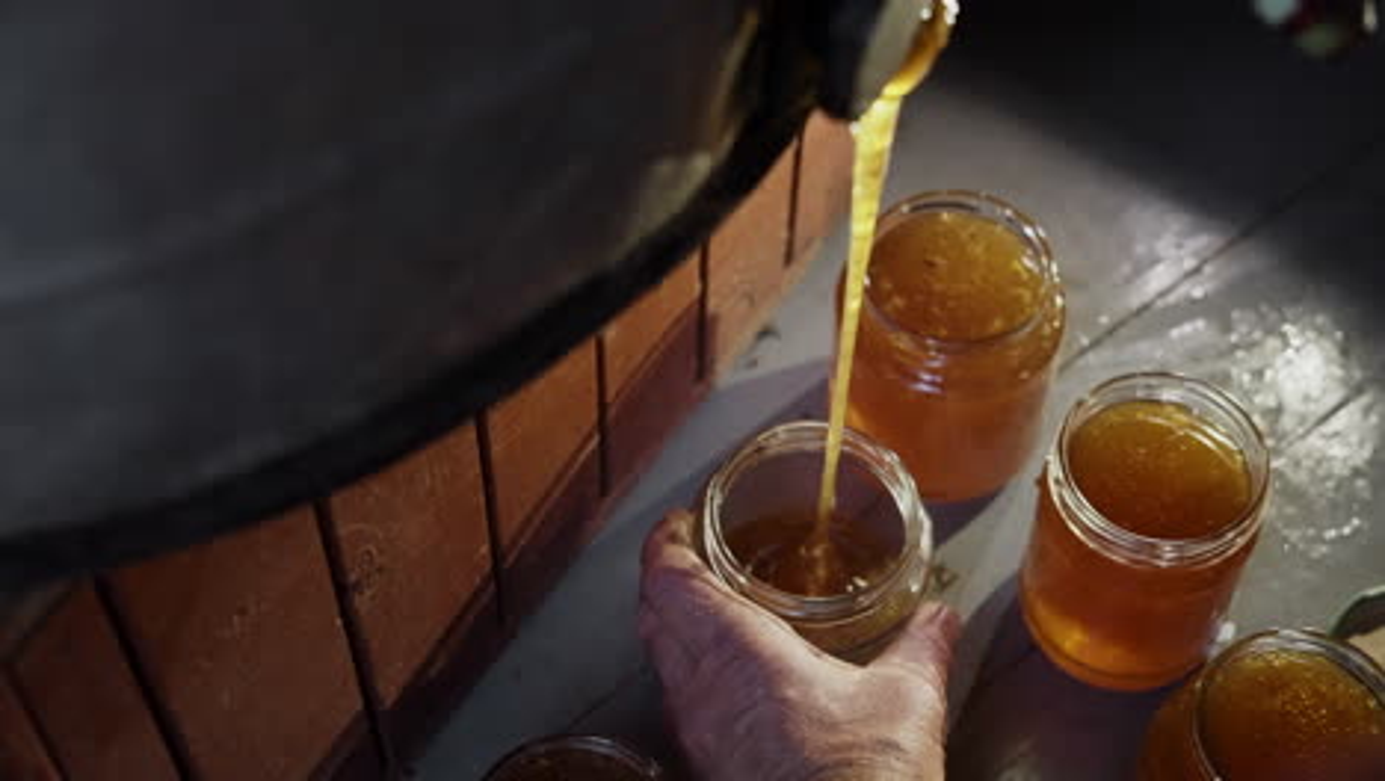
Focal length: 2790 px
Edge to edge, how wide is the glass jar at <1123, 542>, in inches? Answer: 2.8in.
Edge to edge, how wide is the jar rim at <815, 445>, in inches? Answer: 3.0in.
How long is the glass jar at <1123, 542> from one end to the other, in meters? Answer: 0.106m.
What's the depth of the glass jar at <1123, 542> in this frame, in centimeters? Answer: 89.3cm.
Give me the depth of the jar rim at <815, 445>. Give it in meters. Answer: 0.936m.
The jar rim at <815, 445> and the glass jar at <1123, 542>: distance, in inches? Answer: 4.3in.
